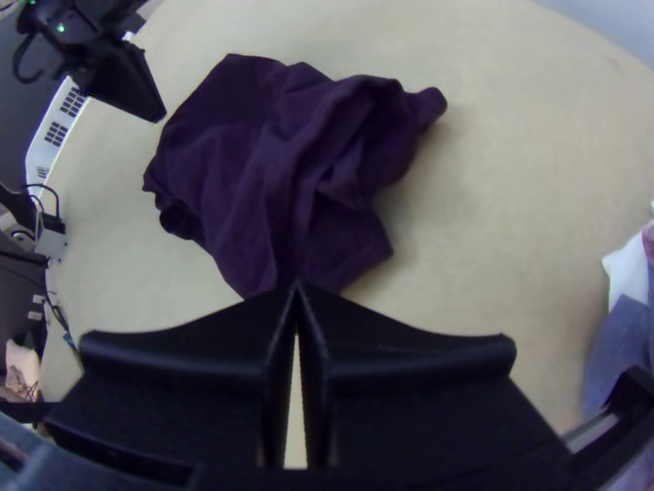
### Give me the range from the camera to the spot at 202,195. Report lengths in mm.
262 millimeters.

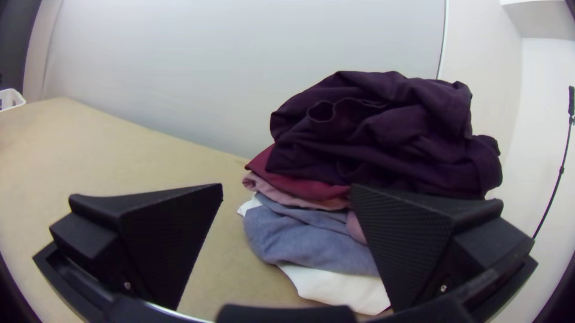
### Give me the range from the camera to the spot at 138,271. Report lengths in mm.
40 millimeters.

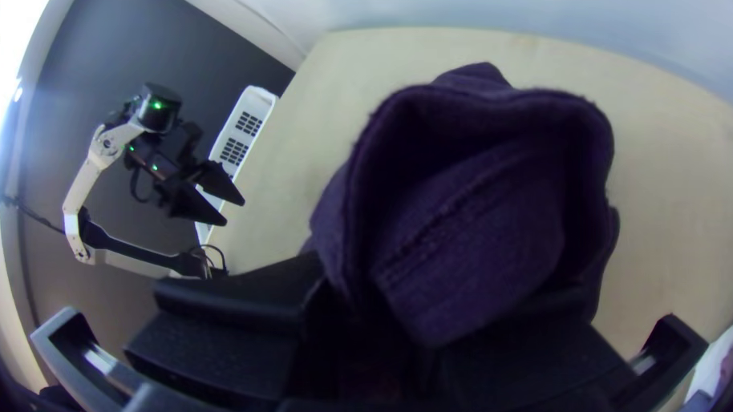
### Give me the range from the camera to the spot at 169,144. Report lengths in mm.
299 millimeters.

